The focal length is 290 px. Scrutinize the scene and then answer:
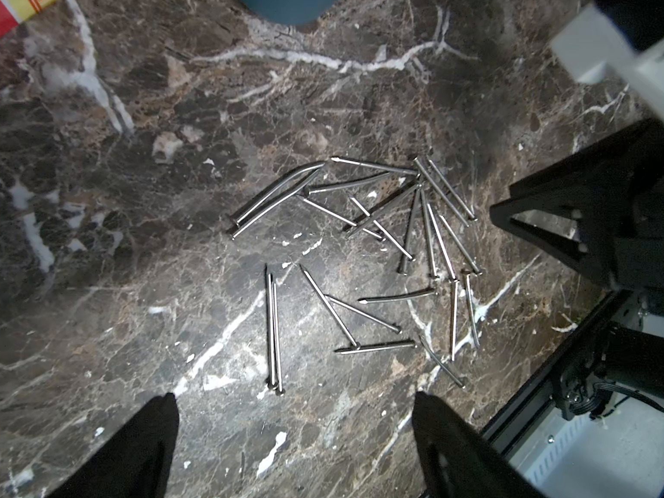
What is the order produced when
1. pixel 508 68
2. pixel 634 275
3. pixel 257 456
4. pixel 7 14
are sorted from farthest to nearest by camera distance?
pixel 508 68, pixel 257 456, pixel 634 275, pixel 7 14

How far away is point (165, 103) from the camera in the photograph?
0.459ft

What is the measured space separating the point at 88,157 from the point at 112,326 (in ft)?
0.262

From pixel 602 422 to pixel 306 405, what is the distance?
47.0cm

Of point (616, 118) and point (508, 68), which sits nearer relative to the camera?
point (508, 68)

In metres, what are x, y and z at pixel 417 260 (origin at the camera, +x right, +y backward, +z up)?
(0.067, -0.245, -0.008)

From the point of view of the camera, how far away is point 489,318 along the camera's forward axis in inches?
11.91

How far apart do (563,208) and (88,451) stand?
1.034ft

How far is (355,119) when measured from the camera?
20.1 cm

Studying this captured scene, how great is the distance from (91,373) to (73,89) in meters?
0.130

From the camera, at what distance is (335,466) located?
0.225m

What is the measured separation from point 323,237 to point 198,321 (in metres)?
0.093

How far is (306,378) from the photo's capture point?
203mm

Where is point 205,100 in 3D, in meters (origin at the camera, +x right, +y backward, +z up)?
(-0.070, -0.150, 0.076)

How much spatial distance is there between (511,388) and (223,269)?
32.9 cm

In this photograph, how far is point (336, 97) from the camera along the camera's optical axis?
19.1 centimetres

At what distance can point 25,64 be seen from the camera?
0.110 m

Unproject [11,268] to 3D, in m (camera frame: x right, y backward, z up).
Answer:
(-0.146, -0.115, -0.009)

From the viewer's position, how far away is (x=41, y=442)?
0.418 feet

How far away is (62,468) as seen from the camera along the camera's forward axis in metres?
0.133

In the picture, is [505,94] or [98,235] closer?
[98,235]

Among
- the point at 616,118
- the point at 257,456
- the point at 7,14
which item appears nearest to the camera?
the point at 7,14

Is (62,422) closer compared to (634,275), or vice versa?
(62,422)
